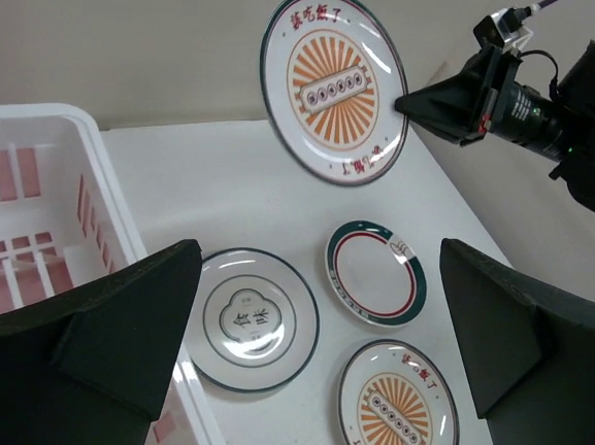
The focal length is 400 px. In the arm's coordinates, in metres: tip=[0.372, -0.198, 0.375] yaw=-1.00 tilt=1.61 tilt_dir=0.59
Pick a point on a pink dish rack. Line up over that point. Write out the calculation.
Pink dish rack: pixel (69, 234)
Going straight down, the gripper lands at: (200, 397)
Gap right in the picture: about -0.158 m
Gap up in the picture: about 0.182 m
Picture right, in the arm's axes = (cos(yaw), sin(yaw)) = (cos(-1.00), sin(-1.00)) = (0.540, -0.841)
Picture up, in the arm's axes = (-sin(yaw), cos(yaw)) = (0.841, 0.540)
Move = gap right * picture right + gap up * picture up = -0.158 * (0.540, -0.841) + 0.182 * (0.841, 0.540) = (0.068, 0.231) m
Target = tip + move = (0.372, -0.198) + (0.068, 0.231) = (0.440, 0.033) m
Distance to move = sqrt(0.068^2 + 0.231^2) = 0.241 m
Lined up already (within 0.02 m)? 0.241 >= 0.02, so no
